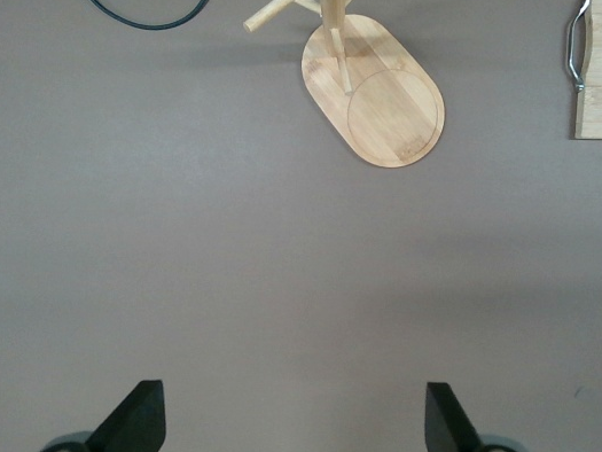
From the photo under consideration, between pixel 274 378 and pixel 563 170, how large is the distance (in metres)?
0.50

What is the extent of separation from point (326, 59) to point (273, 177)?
17.2 cm

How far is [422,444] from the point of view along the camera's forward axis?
640 mm

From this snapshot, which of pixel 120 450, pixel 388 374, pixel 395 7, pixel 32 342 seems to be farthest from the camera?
pixel 32 342

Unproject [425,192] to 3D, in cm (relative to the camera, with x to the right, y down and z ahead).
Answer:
(17.3, -4.6, 60.7)

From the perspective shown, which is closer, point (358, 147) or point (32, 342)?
point (358, 147)

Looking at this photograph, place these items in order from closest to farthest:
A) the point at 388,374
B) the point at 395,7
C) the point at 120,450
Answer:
1. the point at 120,450
2. the point at 395,7
3. the point at 388,374

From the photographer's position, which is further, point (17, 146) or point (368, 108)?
point (17, 146)

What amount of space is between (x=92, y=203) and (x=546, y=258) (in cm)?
64.6

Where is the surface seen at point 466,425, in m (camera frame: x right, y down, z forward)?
(0.045, 0.054, 0.117)

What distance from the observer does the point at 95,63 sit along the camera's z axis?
0.63 metres

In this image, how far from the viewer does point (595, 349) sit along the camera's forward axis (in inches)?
23.85

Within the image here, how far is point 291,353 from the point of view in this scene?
643mm

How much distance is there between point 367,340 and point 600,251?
0.35 meters

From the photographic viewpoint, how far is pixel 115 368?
0.67 meters

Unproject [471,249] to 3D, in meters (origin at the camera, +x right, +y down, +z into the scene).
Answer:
(0.239, 0.033, 0.608)

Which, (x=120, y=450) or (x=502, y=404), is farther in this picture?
(x=502, y=404)

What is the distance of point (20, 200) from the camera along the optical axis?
0.66 metres

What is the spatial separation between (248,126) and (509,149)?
1.174 ft

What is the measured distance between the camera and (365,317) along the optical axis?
629 mm

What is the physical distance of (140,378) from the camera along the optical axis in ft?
2.19

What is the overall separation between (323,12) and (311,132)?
0.619 feet

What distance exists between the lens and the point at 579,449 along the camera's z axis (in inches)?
24.43
